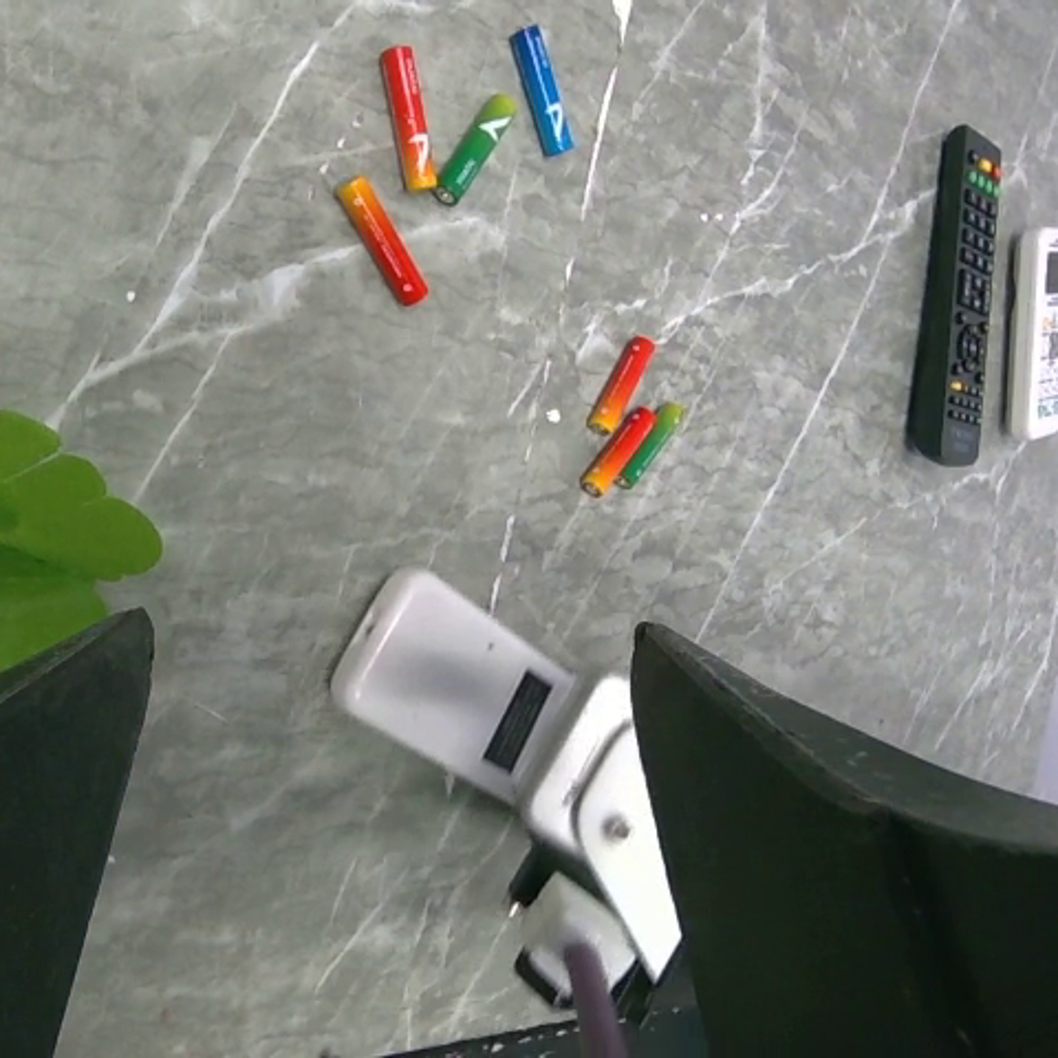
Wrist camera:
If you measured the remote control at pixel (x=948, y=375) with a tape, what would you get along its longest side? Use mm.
The length of the remote control at pixel (x=948, y=375) is about 182 mm.
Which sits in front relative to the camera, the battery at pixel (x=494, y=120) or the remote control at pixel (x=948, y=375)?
When the battery at pixel (x=494, y=120) and the remote control at pixel (x=948, y=375) are compared by distance to the camera, the closer is the battery.
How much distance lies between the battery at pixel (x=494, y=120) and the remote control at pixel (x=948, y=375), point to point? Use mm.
The Euclidean distance from the battery at pixel (x=494, y=120) to the remote control at pixel (x=948, y=375) measures 324 mm.
